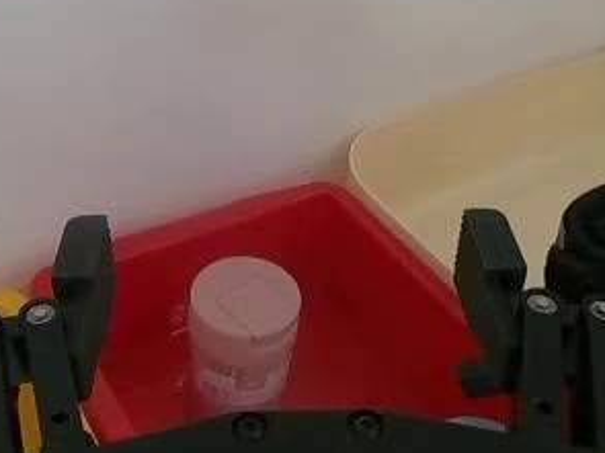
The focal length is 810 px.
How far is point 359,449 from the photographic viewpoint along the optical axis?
113 millimetres

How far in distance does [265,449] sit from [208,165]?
1.084 ft

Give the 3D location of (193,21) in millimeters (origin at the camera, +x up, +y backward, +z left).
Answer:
(96, -371, 51)

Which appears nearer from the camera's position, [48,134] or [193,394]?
[48,134]

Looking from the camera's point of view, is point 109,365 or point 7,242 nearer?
point 7,242

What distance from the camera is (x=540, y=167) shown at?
0.646 meters

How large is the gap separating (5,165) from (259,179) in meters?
0.161

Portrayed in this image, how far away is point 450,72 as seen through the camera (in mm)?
532

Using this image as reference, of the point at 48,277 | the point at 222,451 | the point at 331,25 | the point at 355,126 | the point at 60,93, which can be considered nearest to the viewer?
the point at 222,451

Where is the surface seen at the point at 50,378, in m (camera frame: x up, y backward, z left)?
(-0.026, -0.141, 0.044)

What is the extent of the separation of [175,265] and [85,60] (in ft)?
0.420

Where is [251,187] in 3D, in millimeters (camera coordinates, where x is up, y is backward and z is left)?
(23, -469, 30)

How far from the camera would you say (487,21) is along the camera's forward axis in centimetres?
52.2

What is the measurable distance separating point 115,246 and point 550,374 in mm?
298

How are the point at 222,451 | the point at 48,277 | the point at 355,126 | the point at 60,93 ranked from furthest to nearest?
1. the point at 355,126
2. the point at 48,277
3. the point at 60,93
4. the point at 222,451

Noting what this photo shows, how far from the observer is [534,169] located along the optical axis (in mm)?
642

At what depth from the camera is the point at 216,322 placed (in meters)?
0.362

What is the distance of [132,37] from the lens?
0.351 metres

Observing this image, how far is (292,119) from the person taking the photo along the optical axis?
459 millimetres

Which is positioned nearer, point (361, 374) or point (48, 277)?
point (48, 277)

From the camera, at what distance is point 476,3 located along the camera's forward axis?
505mm

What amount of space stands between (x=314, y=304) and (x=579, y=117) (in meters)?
0.306

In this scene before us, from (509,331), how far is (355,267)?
30.2cm
